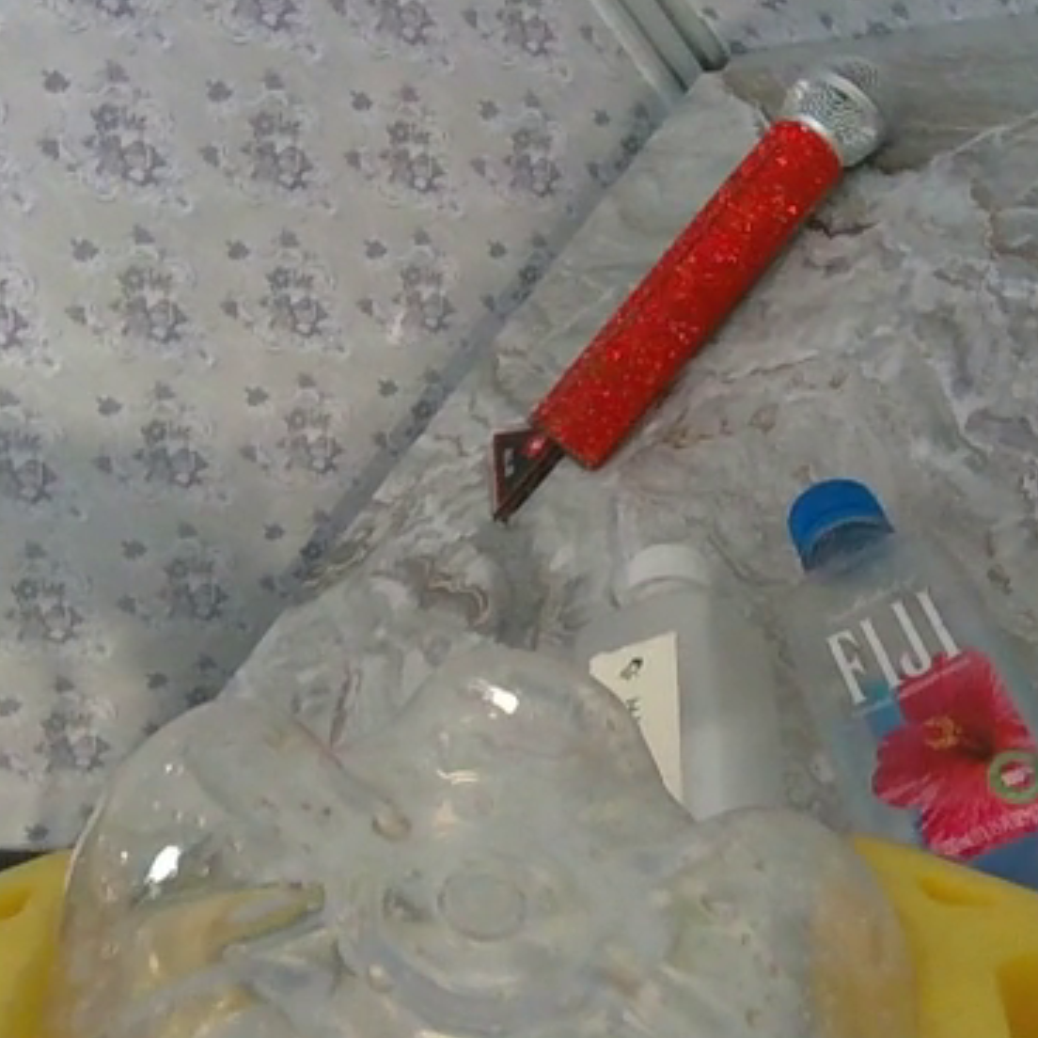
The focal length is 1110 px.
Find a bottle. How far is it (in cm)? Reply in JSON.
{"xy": [951, 762], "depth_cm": 27.1}
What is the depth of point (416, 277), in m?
0.693
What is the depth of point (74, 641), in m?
0.645
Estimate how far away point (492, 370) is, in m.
0.646
